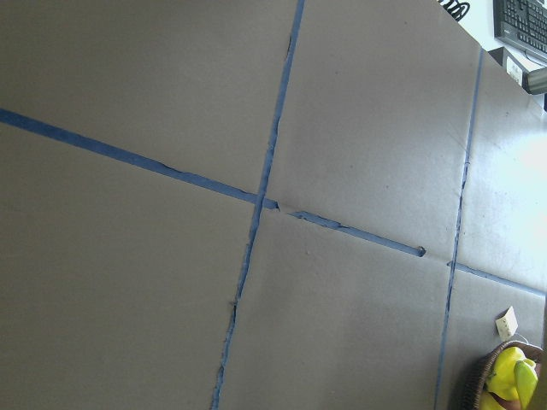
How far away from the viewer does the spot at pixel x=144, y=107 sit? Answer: 13.8 inches.
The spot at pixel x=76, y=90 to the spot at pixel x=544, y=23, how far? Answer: 49.6 inches.
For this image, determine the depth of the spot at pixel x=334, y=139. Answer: 19.3 inches.
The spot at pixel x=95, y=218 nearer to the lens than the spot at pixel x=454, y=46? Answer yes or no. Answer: Yes.
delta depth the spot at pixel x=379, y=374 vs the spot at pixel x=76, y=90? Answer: 8.4 inches.
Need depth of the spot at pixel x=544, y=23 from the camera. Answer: 42.9 inches.
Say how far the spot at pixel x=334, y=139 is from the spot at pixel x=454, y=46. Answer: 13.3 inches.
